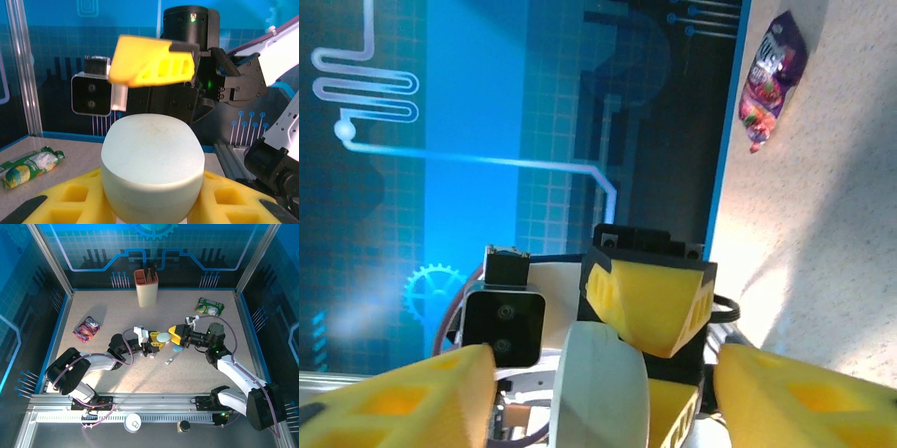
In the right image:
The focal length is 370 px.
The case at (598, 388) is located 0.009 metres from the end effector's fingertips.
